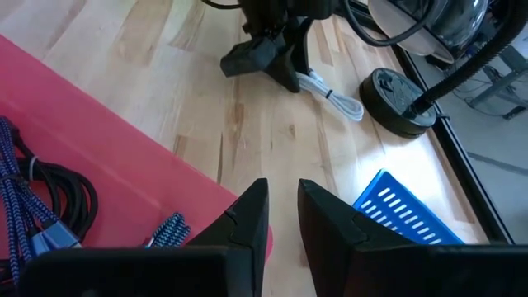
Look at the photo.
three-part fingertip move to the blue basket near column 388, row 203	right 11.3 cm, then down 8.9 cm, then forward 13.1 cm
